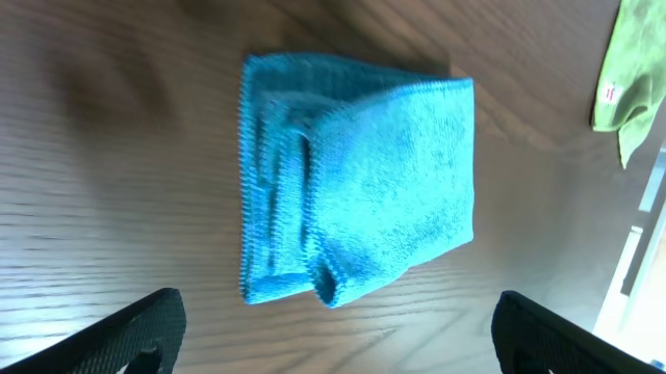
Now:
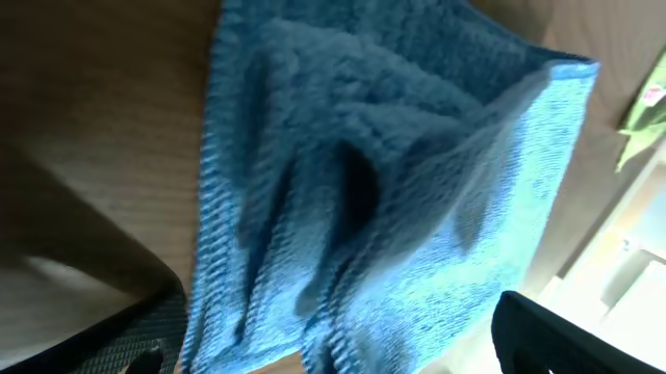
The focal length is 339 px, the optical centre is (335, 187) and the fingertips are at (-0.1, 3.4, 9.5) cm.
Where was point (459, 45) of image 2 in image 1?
[374, 87]
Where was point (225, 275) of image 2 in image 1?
[259, 221]
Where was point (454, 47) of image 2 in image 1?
[370, 88]
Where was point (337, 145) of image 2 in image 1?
[297, 136]
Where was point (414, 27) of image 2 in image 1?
[340, 83]
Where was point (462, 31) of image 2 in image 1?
[372, 80]
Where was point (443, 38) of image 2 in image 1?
[361, 85]
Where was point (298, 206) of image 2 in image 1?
[285, 168]
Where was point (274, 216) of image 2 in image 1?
[275, 175]
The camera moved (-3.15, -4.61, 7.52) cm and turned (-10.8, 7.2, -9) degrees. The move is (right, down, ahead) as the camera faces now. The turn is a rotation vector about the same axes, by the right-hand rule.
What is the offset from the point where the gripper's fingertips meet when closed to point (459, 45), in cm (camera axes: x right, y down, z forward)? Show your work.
In image 1: (374, 87)
Lens distortion: small
With the camera's turn undone = (374, 87) rotated by (10.8, -7.2, 9) degrees = (354, 19)
Shift in x = 354 − 459 = -105 px
Pixels from centre = 354 − 335 = 19 px
Depth = (focal length × move right − pixels from centre × move ahead) ÷ shift = (339 × (-3.15) − 19 × 7.52) ÷ (-105) = (-1067.85 − 142.88) ÷ (-105) = -1210.73 ÷ (-105) = 11.5 cm
Right of the camera = (x − centre x) × depth ÷ focal length = (459 − 335) × 11.5 ÷ 339 = 4.2 cm
Down from the camera = (y − centre y) × depth ÷ focal length = (45 − 187) × 11.5 ÷ 339 = -4.8 cm
From the fingertips = (right, down, depth) − fingertips = (4.2, -4.8, 11.5) − (-0.1, 3.4, 9.5) = (4.3, -8.2, 2.0) cm
If I closed now, would that point be between the fingertips? no
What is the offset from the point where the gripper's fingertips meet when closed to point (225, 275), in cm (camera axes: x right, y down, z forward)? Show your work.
In image 1: (259, 221)
Lens distortion: small
With the camera's turn undone = (259, 221) rotated by (10.8, -7.2, 9) degrees = (213, 141)
Shift in y = 141 − 275 = -134 px
Pixels from centre = 141 − 187 = -46 px
Depth = (focal length × move down − pixels from centre × move ahead) ÷ shift = (339 × (-4.61) − (-46) × 7.52) ÷ (-134) = (-1562.79 − (-345.92)) ÷ (-134) = -1216.87 ÷ (-134) = 9.1 cm
Right of the camera = (x − centre x) × depth ÷ focal length = (225 − 335) × 9.1 ÷ 339 = -3.0 cm
Down from the camera = (y − centre y) × depth ÷ focal length = (275 − 187) × 9.1 ÷ 339 = 2.4 cm
From the fingertips = (right, down, depth) − fingertips = (-3.0, 2.4, 9.1) − (-0.1, 3.4, 9.5) = (-2.9, -1.0, -0.4) cm
If I closed now, would that point be between the fingertips? maybe
